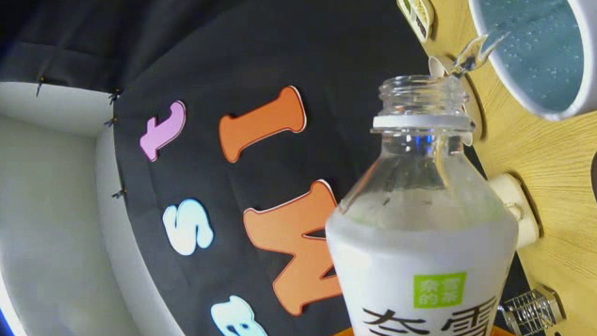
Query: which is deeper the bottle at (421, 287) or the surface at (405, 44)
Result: Looks like the surface at (405, 44).
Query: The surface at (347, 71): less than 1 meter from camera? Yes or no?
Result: Yes.
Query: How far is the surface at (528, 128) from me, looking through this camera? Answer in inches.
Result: Maybe 9.8 inches.
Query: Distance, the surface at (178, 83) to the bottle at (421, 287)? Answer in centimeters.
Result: Roughly 118.0 centimeters in a straight line.
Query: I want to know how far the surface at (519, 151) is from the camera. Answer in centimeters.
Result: Roughly 30.5 centimeters from the viewpoint.
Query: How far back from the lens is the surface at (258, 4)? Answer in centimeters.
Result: Depth: 93.6 centimeters.
